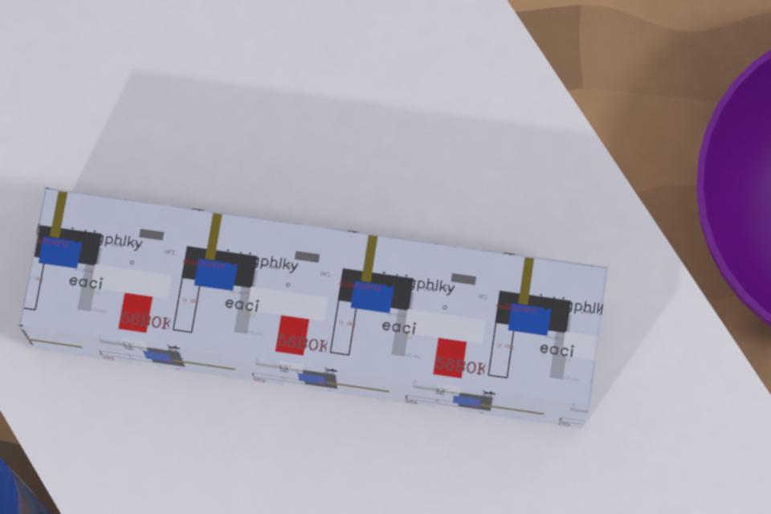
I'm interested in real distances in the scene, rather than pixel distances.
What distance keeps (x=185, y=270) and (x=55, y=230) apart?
0.148 feet

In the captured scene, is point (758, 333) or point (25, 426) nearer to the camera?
point (25, 426)

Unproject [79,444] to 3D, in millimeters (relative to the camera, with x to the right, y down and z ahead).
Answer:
(-103, 63, 854)

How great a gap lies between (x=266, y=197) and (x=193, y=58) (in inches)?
2.24

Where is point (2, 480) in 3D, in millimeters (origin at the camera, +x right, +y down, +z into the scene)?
(-152, 89, 1004)

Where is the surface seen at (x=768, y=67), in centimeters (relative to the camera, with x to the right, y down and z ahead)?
(17.2, -8.5, 114.1)

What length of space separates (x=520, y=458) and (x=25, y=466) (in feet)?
1.20

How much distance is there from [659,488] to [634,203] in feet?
0.33

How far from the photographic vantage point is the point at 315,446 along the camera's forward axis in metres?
0.85

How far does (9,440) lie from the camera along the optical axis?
115.5cm

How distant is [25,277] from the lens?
86.9 centimetres

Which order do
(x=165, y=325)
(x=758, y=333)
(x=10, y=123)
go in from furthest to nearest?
1. (x=758, y=333)
2. (x=10, y=123)
3. (x=165, y=325)

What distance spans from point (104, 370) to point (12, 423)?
0.04m

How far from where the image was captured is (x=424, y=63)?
2.908ft

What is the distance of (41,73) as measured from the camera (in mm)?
887

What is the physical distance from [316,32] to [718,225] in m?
0.32

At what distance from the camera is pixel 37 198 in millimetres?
876

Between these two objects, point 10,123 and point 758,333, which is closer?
point 10,123

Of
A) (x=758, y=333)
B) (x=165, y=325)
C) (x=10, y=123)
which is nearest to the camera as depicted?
(x=165, y=325)

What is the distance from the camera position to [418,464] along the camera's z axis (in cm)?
85.1

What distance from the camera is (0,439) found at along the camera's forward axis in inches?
45.48

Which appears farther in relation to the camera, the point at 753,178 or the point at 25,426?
the point at 753,178

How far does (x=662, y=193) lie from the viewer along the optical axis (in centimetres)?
118.1
